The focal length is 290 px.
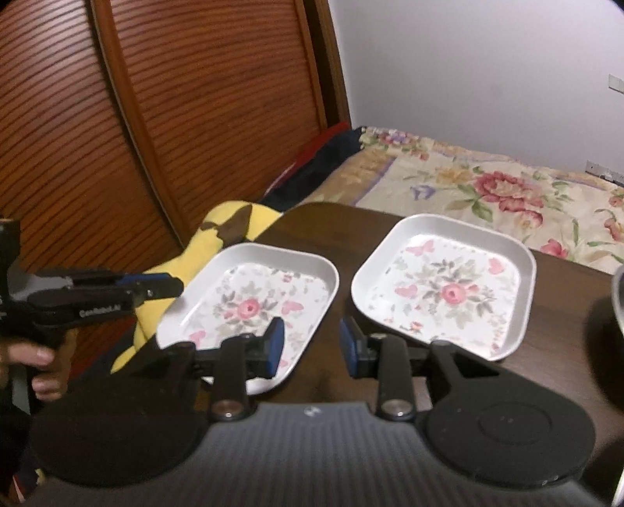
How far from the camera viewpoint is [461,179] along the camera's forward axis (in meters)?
0.87

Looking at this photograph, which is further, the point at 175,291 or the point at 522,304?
the point at 175,291

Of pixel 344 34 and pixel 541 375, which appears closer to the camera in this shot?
pixel 541 375

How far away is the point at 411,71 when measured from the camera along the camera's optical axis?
1542 millimetres

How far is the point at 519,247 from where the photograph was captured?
22.7cm

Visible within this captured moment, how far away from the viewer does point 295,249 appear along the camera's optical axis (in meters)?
0.33

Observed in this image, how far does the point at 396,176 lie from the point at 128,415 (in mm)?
976

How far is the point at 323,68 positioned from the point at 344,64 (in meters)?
1.10

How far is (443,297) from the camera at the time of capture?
9.05 inches

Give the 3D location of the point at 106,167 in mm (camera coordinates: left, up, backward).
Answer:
(490, 212, -532)

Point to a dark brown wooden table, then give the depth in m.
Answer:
[312,218], 0.366 m

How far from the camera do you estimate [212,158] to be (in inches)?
29.45

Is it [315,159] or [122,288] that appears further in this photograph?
[315,159]

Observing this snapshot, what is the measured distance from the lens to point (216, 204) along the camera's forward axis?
81.1cm

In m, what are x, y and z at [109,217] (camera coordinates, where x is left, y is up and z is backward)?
(0.498, 0.098, -0.574)

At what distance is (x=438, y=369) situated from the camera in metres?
0.08

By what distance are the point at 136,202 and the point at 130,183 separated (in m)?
0.05

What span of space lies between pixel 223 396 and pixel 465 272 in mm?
244
